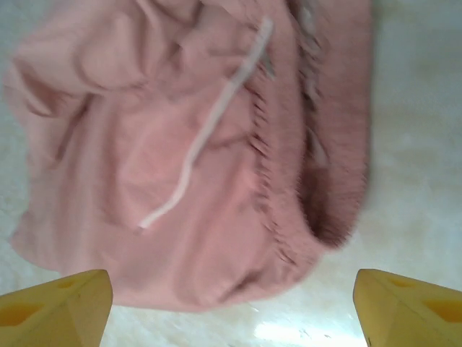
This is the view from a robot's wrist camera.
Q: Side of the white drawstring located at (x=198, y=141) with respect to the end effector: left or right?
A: Left.
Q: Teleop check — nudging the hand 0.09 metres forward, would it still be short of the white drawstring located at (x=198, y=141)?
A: Yes.
